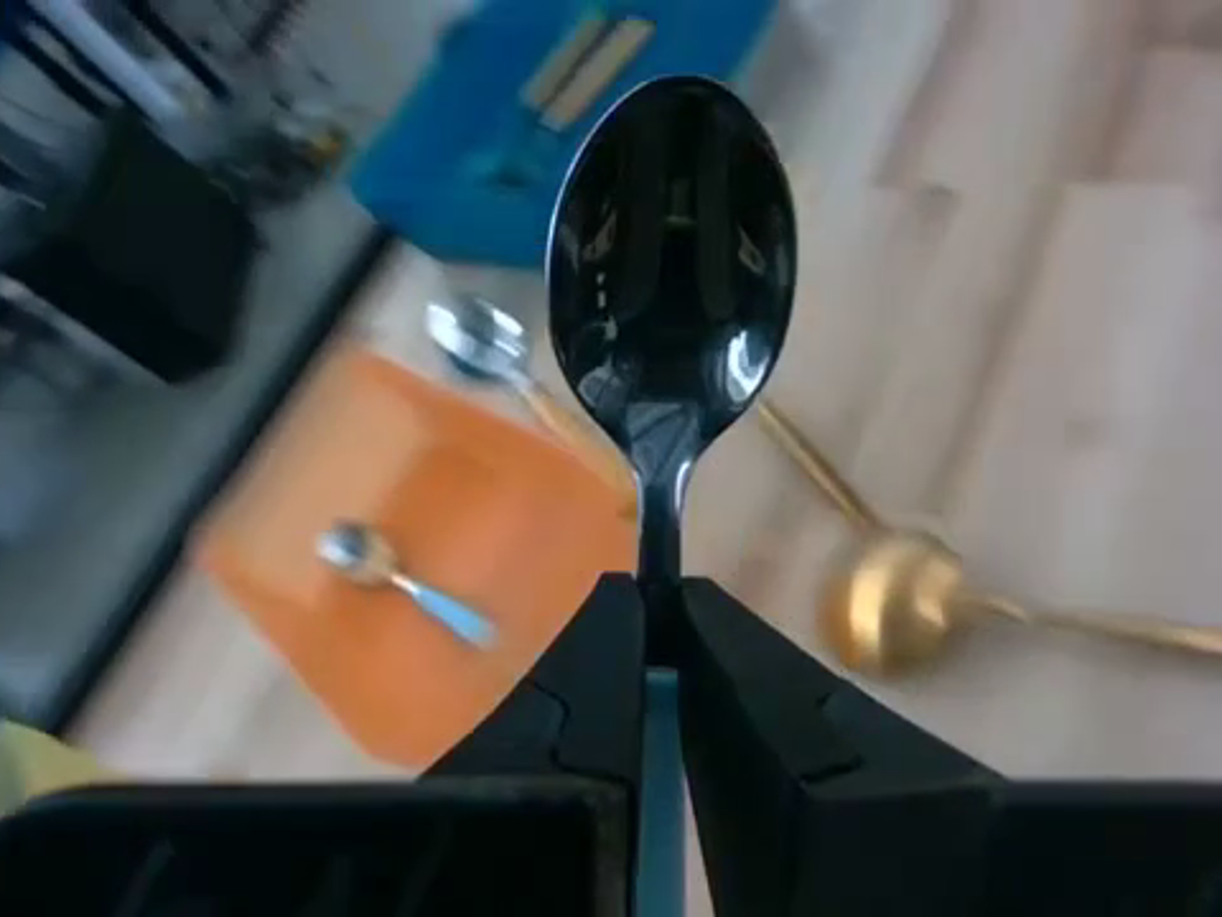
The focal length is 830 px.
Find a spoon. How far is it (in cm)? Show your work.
Location: (670, 233)
Endpoints: (551, 324), (787, 324)
Size in the image = 787 - 551 = 236 px
Actual size: about 3.0 cm
Distance from the camera = focal length * actual size / size in the image = 830 * 3.0 / 236 = 10.6 cm
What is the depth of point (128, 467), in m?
2.455
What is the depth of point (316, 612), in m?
0.420
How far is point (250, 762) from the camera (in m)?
0.390
